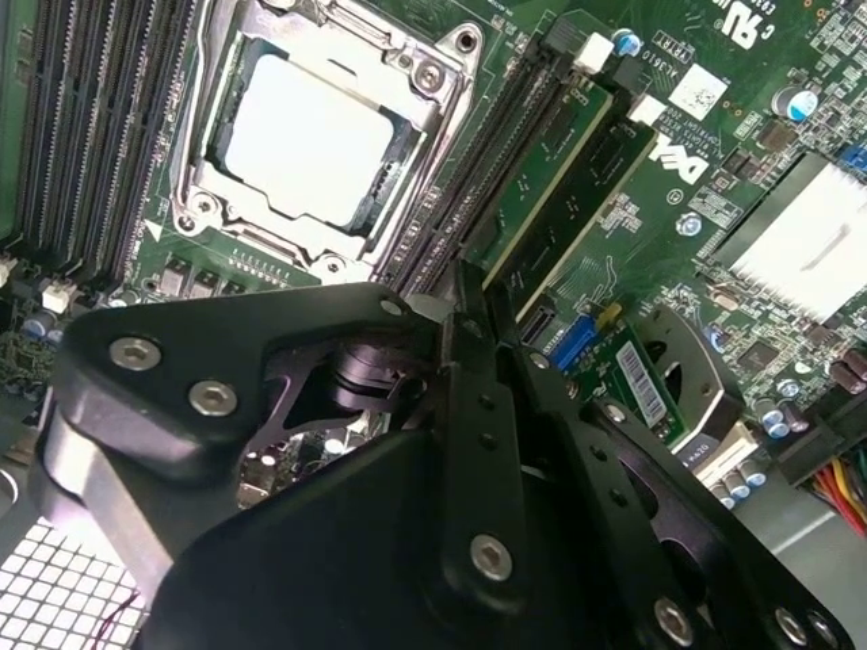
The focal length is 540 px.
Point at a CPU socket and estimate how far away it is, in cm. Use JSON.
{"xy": [323, 125], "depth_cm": 15.9}
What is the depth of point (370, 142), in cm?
16.2
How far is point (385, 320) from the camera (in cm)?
11.0
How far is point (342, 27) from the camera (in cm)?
14.6
